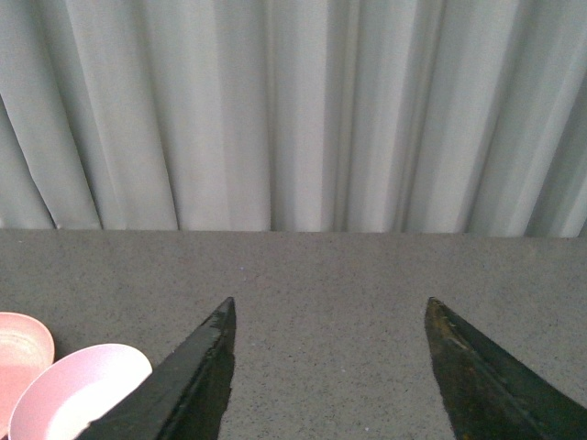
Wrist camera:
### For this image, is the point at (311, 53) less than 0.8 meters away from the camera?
Yes

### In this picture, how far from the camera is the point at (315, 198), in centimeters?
Maybe 68 centimeters.

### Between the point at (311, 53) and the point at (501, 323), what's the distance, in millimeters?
About 475 millimeters, straight-line.

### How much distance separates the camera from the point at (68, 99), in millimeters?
Roughly 576 millimeters.

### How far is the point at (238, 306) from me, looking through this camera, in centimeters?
It's roughly 52 centimeters from the lens.

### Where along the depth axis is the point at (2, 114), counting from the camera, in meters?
I'd say 0.56 meters.

